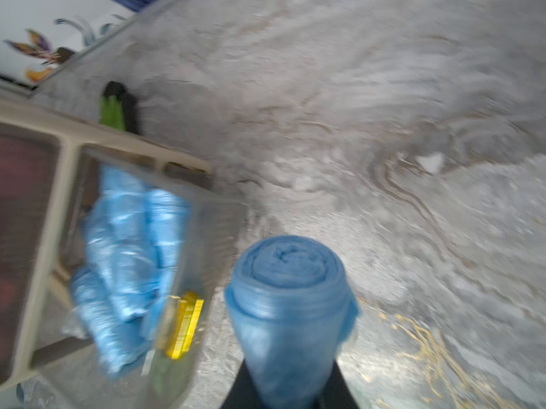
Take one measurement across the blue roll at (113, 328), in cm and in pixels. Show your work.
True size ≈ 9.8 cm
Edges: (84, 266), (130, 363)
Size in the image = √((130 - 84)² + (363 - 266)²) = 107 px
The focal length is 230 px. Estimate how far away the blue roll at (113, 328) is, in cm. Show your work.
Distance = focal length · true size / size in the image = 230 · 9.8 / 107 = 21.1 cm
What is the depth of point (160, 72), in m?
0.369
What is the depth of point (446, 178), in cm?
21.2
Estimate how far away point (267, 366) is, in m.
0.066
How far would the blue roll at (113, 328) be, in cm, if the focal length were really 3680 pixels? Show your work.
Distance = focal length · true size / size in the image = 3680 · 9.8 / 107 = 337.0 cm
